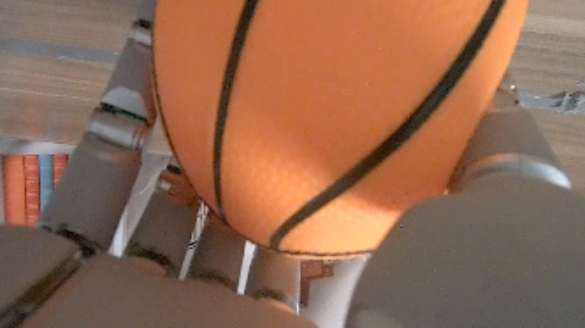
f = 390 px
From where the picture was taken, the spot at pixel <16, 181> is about 20 in away.
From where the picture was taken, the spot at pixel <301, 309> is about 19 in away.
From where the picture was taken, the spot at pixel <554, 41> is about 9 in away.
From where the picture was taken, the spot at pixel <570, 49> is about 9 in away.
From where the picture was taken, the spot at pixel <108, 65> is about 11 in away.
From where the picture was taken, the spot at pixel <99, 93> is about 13 in away.
